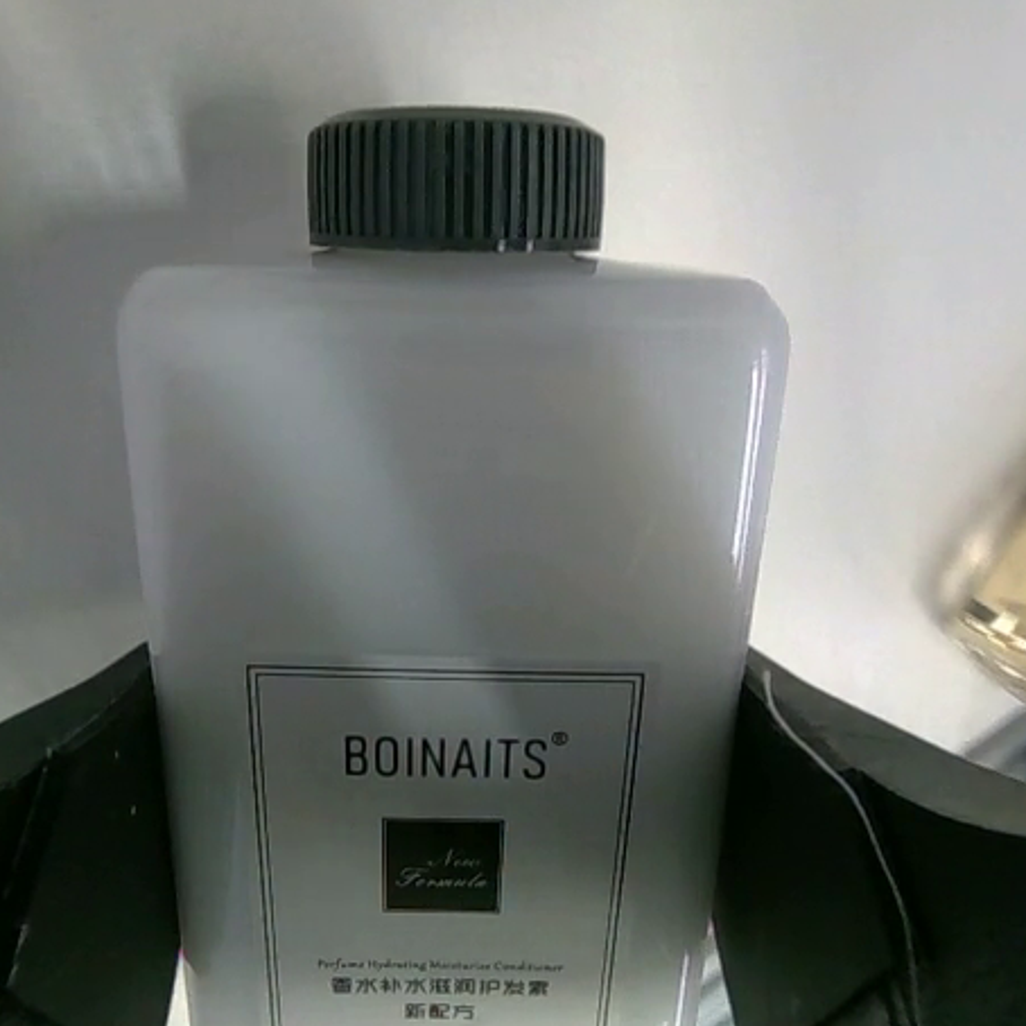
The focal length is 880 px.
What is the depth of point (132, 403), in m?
0.098
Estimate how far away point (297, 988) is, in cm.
11.2
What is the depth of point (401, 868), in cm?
10.7
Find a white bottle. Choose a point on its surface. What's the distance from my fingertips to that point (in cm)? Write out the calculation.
Where the fingertips would meet: at (455, 638), depth ≈ 14.9 cm
White bottle: at (450, 457), depth ≈ 9.5 cm
Forward = object depth − fingertip depth = 9.5 − 14.9 = -5.4 cm
Right of the fingertips ≈ 0.0 cm
Down from the fingertips ≈ -2.6 cm
Straight-line distance = √(forward² + right² + down²) = √((-5.4)² + 0.0² + (-2.6)²) = 6.0 cm
